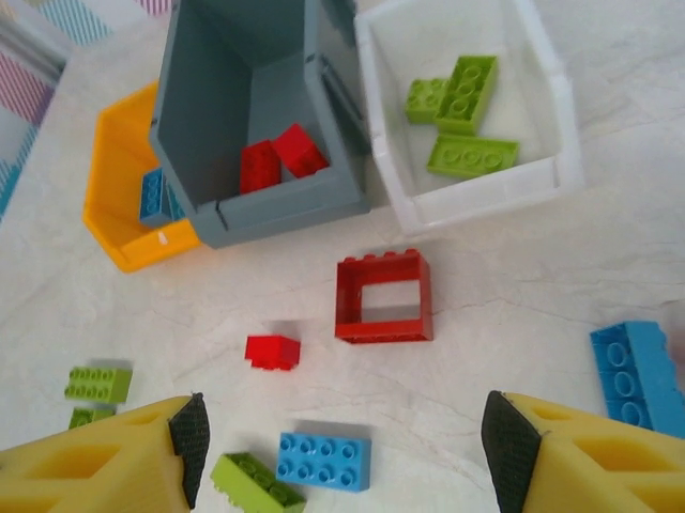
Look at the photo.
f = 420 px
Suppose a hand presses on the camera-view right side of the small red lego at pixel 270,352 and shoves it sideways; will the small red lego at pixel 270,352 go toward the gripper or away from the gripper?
away from the gripper
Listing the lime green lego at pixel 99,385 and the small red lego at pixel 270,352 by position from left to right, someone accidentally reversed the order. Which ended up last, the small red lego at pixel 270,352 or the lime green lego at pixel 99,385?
the lime green lego
